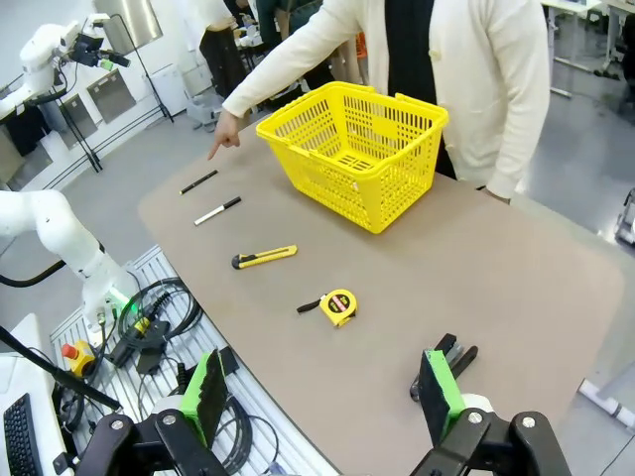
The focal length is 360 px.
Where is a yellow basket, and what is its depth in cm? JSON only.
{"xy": [355, 148], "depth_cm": 91.1}
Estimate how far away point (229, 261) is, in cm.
77.4
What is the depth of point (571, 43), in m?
2.895
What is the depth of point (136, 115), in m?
3.735
